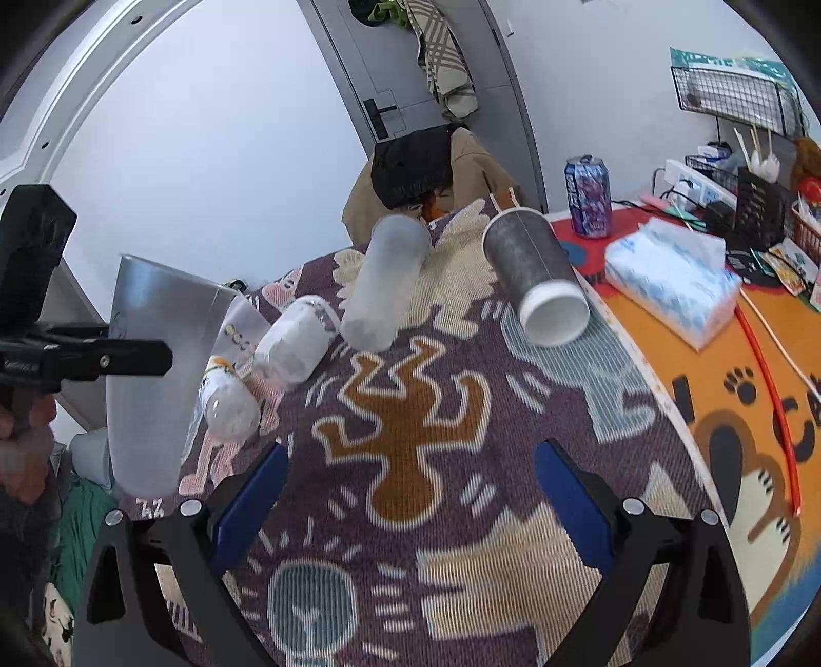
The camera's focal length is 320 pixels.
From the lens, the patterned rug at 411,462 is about 233 mm away.
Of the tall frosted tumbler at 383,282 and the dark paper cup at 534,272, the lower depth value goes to the dark paper cup.
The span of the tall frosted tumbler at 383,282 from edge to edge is 75 mm.
